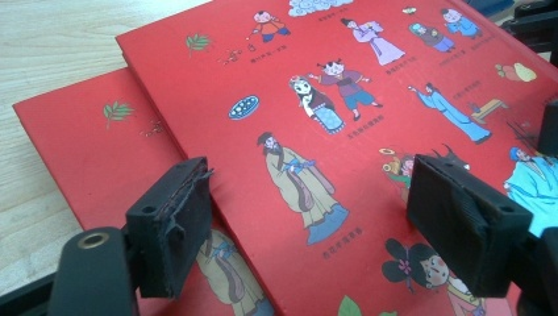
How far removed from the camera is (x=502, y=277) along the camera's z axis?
0.063 m

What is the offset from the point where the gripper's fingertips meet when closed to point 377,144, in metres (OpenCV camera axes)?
(0.027, -0.013, -0.006)

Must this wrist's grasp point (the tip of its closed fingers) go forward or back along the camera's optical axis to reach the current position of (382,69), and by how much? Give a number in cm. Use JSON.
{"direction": "forward", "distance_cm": 1.9}

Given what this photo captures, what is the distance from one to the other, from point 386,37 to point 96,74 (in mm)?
162

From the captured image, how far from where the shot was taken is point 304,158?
0.102 meters

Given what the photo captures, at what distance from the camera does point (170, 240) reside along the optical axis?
0.065 meters

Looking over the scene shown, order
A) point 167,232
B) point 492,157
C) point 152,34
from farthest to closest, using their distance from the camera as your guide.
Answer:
point 152,34
point 492,157
point 167,232

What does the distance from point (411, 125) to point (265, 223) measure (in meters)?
0.071

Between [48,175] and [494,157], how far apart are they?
0.615ft

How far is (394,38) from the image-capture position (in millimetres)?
145

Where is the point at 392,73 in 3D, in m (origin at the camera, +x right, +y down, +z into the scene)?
(0.052, -0.039, 0.131)

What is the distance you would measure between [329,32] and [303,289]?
121 millimetres

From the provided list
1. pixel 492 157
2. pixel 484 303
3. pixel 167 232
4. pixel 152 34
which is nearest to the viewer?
pixel 167 232

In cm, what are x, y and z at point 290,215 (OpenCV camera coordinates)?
(0.3, 1.8, 9.3)

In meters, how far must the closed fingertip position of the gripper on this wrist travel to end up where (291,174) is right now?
0.016

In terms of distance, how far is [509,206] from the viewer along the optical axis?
61mm

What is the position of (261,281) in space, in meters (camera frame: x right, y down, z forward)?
(-0.005, 0.036, 0.084)

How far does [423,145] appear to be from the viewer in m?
0.110

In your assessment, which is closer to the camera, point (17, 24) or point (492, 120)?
point (492, 120)

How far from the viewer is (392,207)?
96 mm

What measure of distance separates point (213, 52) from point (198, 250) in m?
0.088

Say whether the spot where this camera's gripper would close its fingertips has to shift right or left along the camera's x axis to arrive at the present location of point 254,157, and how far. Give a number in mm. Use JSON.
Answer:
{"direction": "left", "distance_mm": 18}

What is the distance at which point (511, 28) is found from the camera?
0.570ft

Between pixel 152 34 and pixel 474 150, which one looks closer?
pixel 474 150

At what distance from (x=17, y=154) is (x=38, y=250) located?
4.9cm

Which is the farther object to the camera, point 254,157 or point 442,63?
point 442,63

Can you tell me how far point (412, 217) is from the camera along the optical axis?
0.091m
